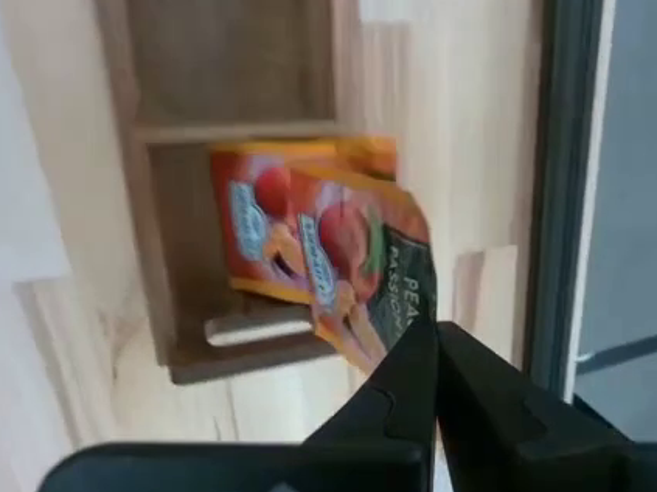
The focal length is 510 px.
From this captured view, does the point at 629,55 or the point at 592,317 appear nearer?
the point at 629,55

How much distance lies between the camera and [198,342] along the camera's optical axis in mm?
189

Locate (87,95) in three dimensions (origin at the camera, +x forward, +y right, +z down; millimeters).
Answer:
(201, -90, -57)

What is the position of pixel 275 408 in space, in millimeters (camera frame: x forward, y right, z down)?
(267, -27, 85)

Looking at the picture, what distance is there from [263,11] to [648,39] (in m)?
1.474

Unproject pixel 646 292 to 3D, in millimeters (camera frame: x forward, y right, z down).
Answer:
(1570, 1066, 156)

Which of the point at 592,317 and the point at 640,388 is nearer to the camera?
the point at 592,317

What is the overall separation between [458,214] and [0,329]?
8.35 inches

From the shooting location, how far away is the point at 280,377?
0.860 ft

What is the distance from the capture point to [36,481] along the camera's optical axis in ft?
0.799

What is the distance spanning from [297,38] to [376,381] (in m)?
0.167

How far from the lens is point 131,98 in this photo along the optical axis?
16.1 cm

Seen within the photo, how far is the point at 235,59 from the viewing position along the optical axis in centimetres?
20.4

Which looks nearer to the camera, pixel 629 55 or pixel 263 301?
pixel 263 301

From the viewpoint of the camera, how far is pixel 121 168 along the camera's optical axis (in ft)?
0.696

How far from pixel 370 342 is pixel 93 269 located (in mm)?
139

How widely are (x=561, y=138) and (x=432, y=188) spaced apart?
0.071 metres

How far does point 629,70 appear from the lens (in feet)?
4.221

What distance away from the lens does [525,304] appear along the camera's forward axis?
0.964ft

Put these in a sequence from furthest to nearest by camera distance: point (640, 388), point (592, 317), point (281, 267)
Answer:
point (640, 388) → point (592, 317) → point (281, 267)

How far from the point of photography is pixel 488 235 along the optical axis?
271mm

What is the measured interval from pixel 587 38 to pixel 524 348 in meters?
0.181

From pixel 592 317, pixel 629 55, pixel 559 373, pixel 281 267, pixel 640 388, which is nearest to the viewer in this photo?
pixel 281 267
